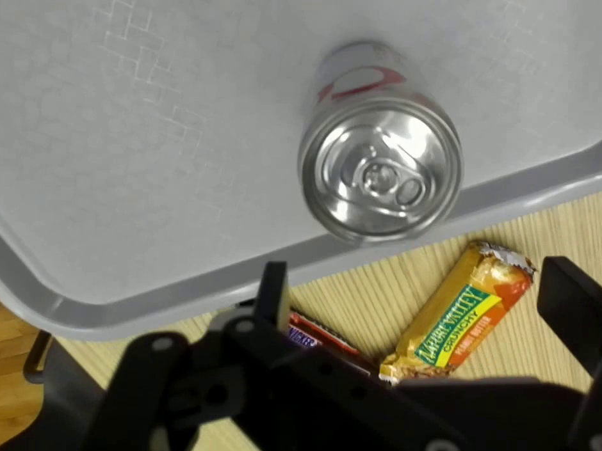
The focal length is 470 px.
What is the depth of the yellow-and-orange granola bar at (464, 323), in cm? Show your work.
Real size ≈ 4.2 cm
Opposite edges: (429, 298), (484, 338)
Size in pixels = √((484 - 429)² + (338 - 298)²) = 68 px
Depth = focal length · real size / size in pixels = 470 · 4.2 / 68 = 29.0 cm
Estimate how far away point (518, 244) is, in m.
0.296
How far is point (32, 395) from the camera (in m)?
1.440
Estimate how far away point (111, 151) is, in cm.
26.1
